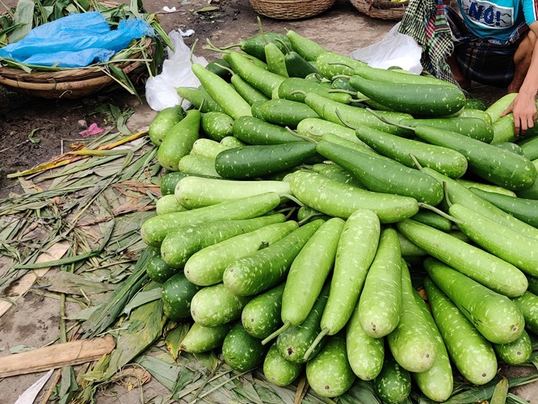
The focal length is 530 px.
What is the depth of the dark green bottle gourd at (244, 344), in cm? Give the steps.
Opposite edges: (226, 335), (261, 364)
Physical span ≈ 18.5 cm
Apparent span = √((261 - 226)² + (364 - 335)²) = 45 px
Depth = focal length × physical span / apparent span = 530 × 18.5 / 45 = 217.9 cm
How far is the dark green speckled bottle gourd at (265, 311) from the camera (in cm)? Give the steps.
Opposite edges: (283, 283), (253, 337)
Physical span ≈ 23.8 cm
Apparent span = √((283 - 253)² + (337 - 283)²) = 62 px
Depth = focal length × physical span / apparent span = 530 × 23.8 / 62 = 203.5 cm
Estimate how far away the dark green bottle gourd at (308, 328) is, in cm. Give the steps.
Opposite edges: (329, 284), (276, 344)
Physical span ≈ 30.3 cm
Apparent span = √((329 - 276)² + (344 - 284)²) = 80 px
Depth = focal length × physical span / apparent span = 530 × 30.3 / 80 = 200.7 cm
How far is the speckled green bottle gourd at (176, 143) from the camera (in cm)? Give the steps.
Opposite edges: (198, 111), (162, 167)
Physical span ≈ 39.9 cm
Apparent span = √((198 - 162)² + (167 - 111)²) = 67 px
Depth = focal length × physical span / apparent span = 530 × 39.9 / 67 = 315.6 cm
